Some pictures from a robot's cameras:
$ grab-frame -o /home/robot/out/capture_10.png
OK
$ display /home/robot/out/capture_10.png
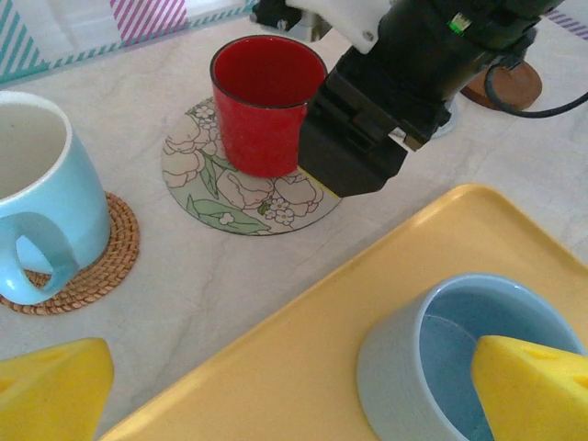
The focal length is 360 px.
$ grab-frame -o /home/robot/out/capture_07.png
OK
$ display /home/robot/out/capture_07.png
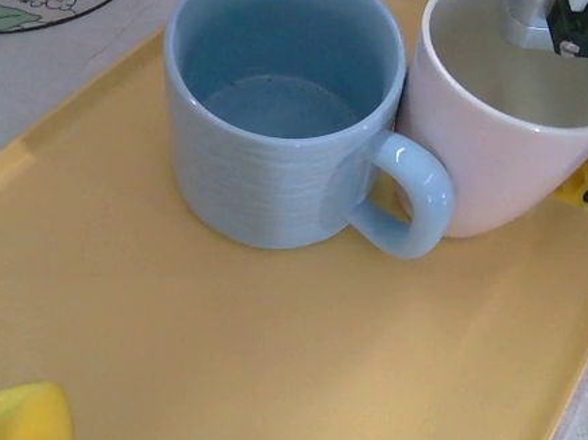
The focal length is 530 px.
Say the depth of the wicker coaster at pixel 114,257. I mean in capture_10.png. 26.9 centimeters
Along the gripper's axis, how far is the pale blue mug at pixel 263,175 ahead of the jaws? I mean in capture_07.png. 11.2 centimeters
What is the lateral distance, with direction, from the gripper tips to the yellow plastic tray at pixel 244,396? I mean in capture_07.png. 3.6 centimeters left
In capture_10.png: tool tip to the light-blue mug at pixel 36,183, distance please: 15.7 centimeters
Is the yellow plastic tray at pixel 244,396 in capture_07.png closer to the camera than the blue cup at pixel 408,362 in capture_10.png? nope
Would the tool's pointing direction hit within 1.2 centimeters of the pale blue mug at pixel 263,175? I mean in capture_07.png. nope
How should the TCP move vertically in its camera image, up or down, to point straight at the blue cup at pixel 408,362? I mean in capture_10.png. down
